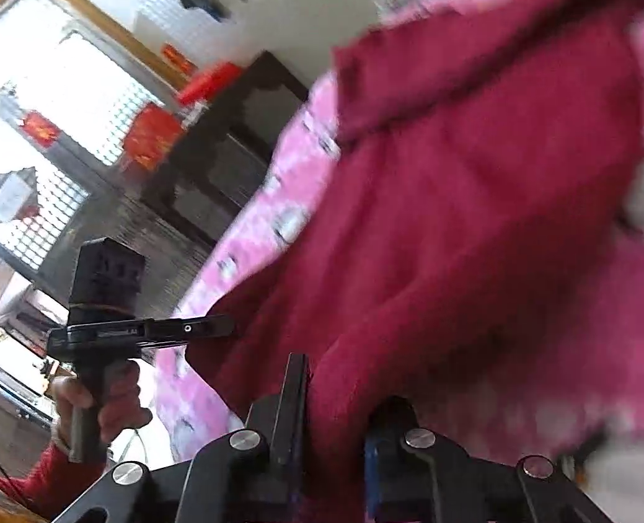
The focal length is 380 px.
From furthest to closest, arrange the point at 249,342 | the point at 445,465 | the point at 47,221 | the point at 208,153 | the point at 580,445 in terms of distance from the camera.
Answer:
1. the point at 47,221
2. the point at 208,153
3. the point at 249,342
4. the point at 580,445
5. the point at 445,465

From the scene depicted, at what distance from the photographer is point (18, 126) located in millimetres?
1791

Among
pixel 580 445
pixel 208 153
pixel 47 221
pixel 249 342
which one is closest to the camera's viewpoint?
pixel 580 445

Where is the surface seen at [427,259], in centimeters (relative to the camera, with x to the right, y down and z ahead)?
(6.1, -0.1, 21.6)

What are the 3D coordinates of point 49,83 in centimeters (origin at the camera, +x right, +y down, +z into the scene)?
(-188.2, -124.2, 193.7)

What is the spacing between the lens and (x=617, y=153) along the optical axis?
0.433 ft

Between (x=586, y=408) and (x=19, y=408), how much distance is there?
313.6cm

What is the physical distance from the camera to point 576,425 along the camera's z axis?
110mm

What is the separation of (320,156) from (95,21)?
2.79 metres

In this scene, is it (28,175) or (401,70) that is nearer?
(401,70)

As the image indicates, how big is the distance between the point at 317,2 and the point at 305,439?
175.8cm

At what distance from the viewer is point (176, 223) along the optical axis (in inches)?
90.48

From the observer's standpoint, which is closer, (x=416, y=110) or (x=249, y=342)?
(x=249, y=342)

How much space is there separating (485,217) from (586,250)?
67mm

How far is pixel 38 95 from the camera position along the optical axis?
6.226 feet

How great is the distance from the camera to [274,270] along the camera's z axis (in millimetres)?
354

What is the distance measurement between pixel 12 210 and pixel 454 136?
252.8 centimetres

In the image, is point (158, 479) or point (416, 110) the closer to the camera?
point (158, 479)

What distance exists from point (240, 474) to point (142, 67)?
2.90 meters

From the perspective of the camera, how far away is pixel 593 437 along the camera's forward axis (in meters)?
0.10

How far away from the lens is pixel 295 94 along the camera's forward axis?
1961 mm

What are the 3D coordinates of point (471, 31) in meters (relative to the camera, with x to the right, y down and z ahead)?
(0.132, -0.203, 0.276)

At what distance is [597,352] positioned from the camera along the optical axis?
0.12m
